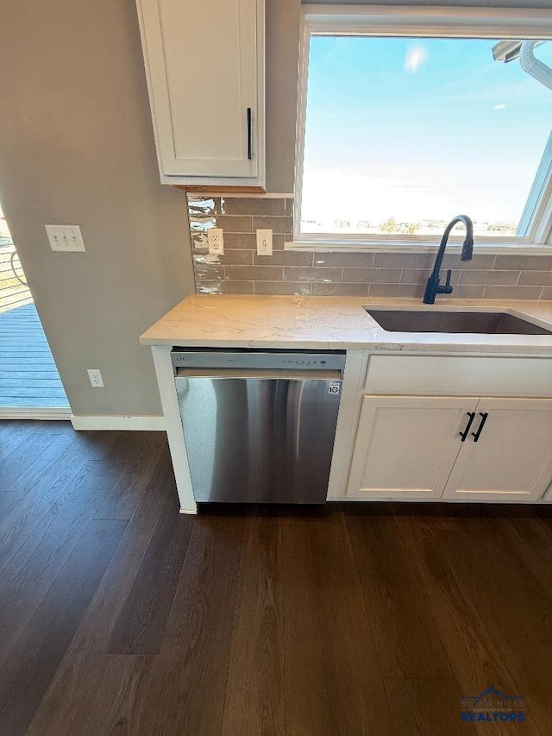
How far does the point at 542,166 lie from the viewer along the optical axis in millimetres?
1514

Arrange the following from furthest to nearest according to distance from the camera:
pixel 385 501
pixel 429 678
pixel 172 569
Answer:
pixel 385 501 → pixel 172 569 → pixel 429 678

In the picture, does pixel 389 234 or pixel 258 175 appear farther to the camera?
pixel 389 234

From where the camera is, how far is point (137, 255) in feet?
5.28

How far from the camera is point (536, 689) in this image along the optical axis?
0.96 meters

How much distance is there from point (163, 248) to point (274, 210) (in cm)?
62

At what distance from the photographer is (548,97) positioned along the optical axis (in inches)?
55.3

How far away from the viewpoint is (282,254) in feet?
5.18

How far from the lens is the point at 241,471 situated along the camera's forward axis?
1355 mm

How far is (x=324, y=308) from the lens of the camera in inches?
57.6

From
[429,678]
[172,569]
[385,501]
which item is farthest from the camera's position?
[385,501]

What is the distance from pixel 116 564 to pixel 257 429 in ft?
2.79

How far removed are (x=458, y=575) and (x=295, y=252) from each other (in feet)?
5.49

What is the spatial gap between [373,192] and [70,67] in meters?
1.48

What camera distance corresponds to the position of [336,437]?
1296 mm

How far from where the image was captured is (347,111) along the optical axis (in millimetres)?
1419

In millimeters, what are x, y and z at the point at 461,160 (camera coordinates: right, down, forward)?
(937, -1053, 1496)

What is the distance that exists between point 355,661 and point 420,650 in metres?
0.24

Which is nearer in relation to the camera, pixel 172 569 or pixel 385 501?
pixel 172 569

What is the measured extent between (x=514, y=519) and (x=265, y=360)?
153 centimetres

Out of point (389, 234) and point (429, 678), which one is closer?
point (429, 678)

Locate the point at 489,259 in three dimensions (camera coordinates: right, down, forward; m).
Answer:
(1.14, -0.58, 1.58)

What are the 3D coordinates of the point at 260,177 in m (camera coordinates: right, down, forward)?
(-0.06, -0.77, 1.19)
